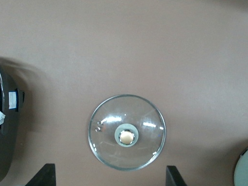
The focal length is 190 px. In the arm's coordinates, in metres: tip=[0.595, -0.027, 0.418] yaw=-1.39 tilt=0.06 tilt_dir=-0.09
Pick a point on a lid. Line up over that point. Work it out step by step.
Lid: pixel (126, 131)
Going straight down, the gripper lands at: (117, 120)
Gap right in the picture ~ 0.026 m
Gap up in the picture ~ -0.025 m
Picture right, in the arm's axes = (cos(yaw), sin(yaw)) = (cos(-1.39), sin(-1.39)) = (0.180, -0.984)
Picture up, in the arm's axes = (-sin(yaw), cos(yaw)) = (0.984, 0.180)
Move = gap right * picture right + gap up * picture up = 0.026 * (0.180, -0.984) + (-0.025) * (0.984, 0.180) = (-0.020, -0.030) m
Target = tip + move = (0.595, -0.027) + (-0.020, -0.030) = (0.575, -0.057) m
Length of the move = sqrt((-0.020)**2 + (-0.030)**2) = 0.036 m
Lined up before moving (within 0.02 m)? 0.036 >= 0.02, so no
